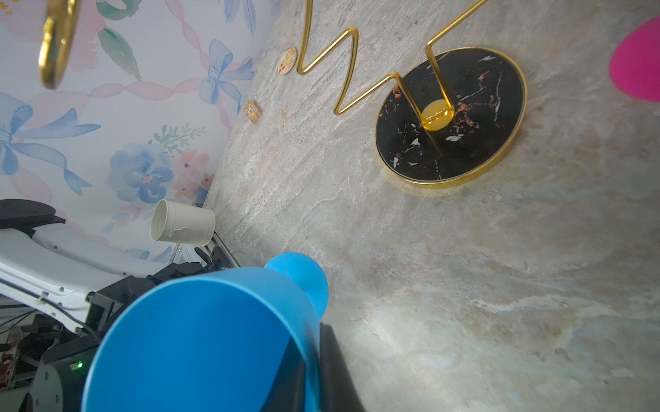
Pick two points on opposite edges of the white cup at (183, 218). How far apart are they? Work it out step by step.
Actual span: about 8.2 cm
Opposite edges: (180, 242), (186, 205)
Span in pixels = sqrt((186 - 180)^2 + (242 - 205)^2) = 37 px
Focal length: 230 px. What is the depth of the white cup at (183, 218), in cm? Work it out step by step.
Depth = focal length * actual span / span in pixels = 230 * 8.2 / 37 = 51.0 cm
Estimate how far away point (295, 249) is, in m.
0.399
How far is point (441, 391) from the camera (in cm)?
23.4
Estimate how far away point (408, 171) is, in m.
0.279
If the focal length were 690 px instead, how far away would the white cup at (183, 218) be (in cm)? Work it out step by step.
Depth = focal length * actual span / span in pixels = 690 * 8.2 / 37 = 152.9 cm
